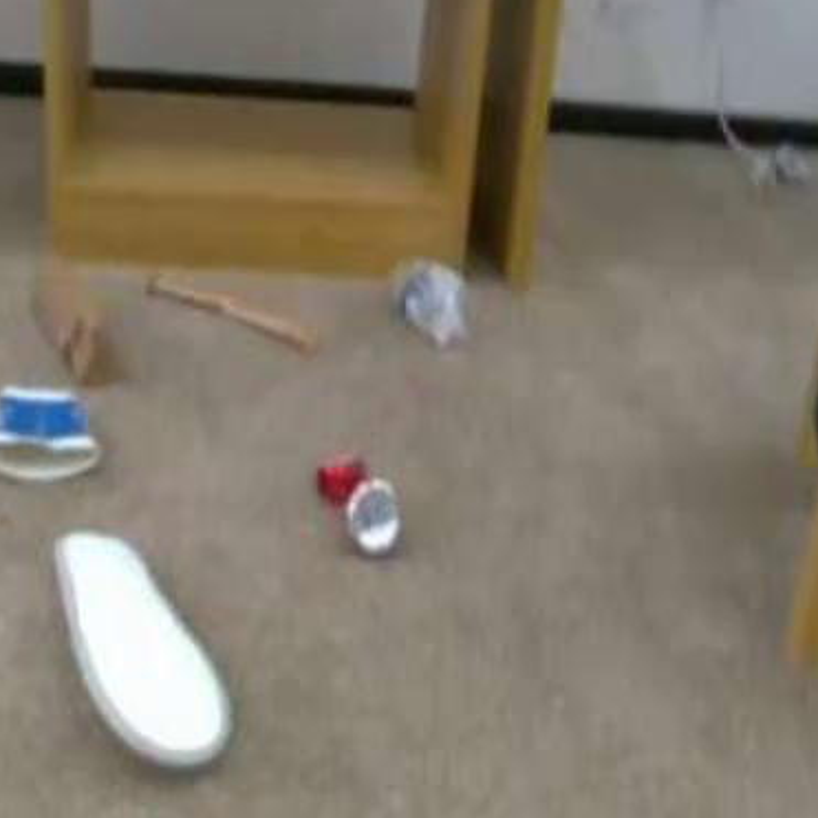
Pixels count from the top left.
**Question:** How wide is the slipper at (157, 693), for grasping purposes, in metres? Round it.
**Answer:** about 0.09 metres

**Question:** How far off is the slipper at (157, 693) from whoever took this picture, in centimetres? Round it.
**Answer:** about 82 centimetres

